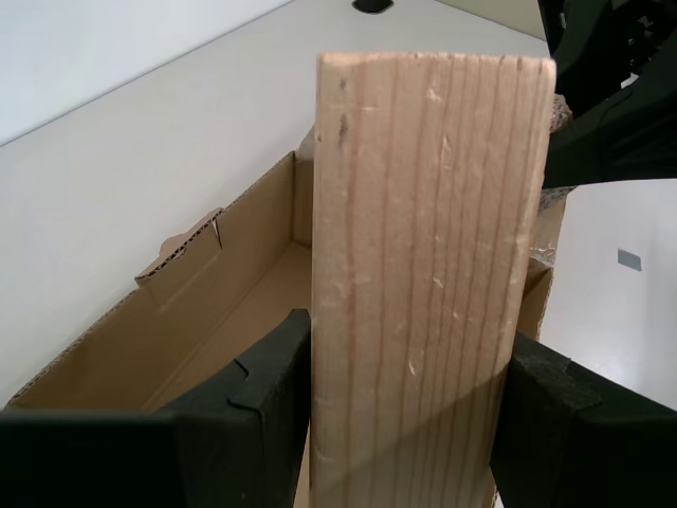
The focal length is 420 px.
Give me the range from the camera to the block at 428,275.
Around 70 millimetres.
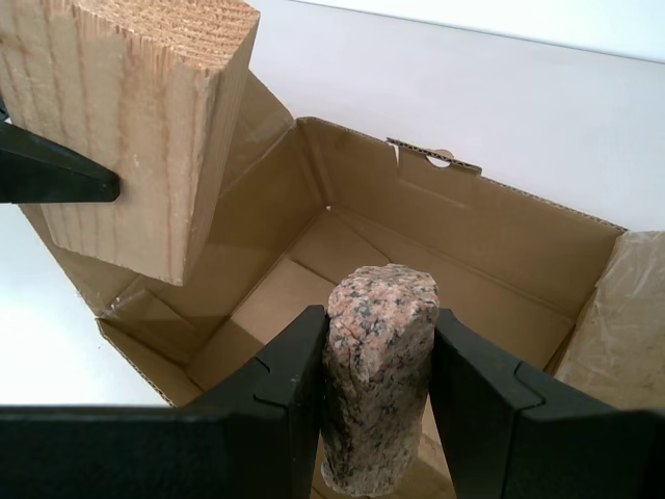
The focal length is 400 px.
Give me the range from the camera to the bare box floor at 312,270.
Around 345 millimetres.
